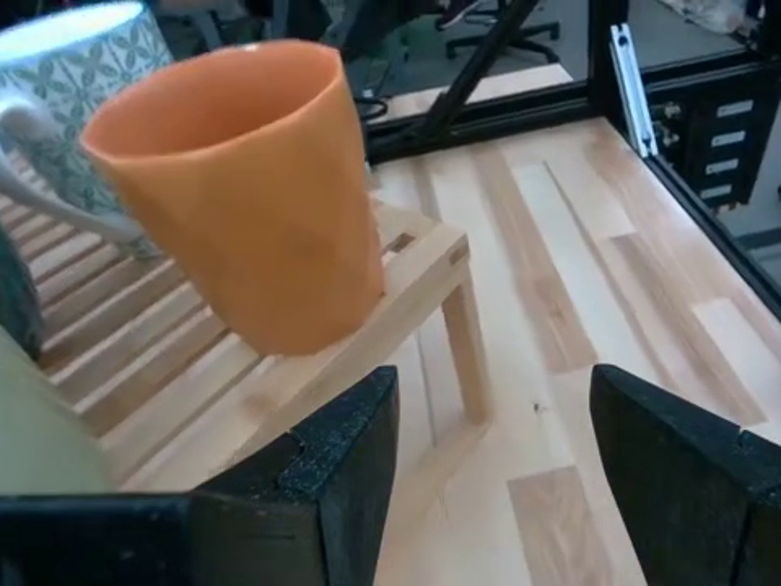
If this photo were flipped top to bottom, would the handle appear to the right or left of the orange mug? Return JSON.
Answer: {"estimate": "left"}
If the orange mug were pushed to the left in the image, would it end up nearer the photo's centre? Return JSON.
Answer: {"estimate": "no"}
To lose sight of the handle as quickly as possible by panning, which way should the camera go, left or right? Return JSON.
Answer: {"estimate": "right"}
